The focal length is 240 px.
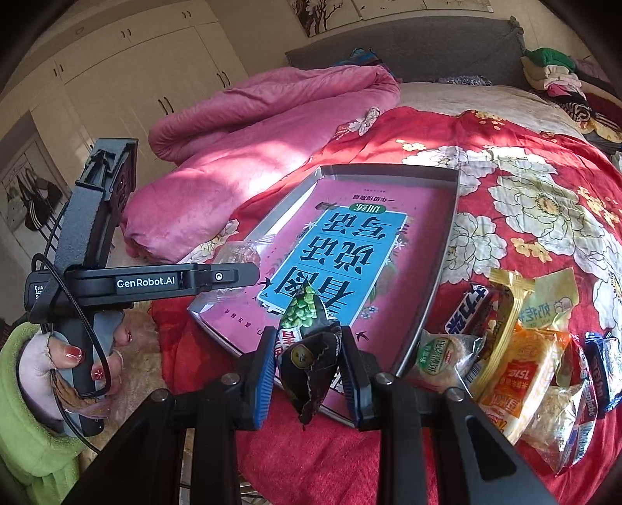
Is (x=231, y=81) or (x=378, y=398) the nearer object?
(x=378, y=398)

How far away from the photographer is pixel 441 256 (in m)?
0.176

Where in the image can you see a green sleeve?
(23,420)

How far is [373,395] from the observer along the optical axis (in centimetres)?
7.2

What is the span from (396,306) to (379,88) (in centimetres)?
92.2

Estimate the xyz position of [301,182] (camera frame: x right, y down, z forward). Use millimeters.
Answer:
(-10, -138, 349)

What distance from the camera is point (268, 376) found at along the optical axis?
0.089 meters

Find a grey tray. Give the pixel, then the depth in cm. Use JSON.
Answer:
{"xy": [427, 259], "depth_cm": 20.9}

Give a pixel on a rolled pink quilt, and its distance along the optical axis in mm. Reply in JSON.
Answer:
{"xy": [264, 113], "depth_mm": 646}

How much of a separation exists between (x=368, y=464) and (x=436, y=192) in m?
0.300

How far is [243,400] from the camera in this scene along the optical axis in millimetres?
70

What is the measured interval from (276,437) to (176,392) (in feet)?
0.456

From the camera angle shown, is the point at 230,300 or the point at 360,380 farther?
the point at 230,300

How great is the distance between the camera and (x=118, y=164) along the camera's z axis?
10.2 centimetres

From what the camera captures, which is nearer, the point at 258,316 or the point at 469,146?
the point at 258,316

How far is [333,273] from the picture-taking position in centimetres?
24.3

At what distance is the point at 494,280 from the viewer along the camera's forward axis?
0.443ft

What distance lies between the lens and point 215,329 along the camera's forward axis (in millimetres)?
241

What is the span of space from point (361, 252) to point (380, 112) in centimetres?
62.6

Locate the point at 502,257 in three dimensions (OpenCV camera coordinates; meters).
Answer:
(0.184, -0.013, 0.171)
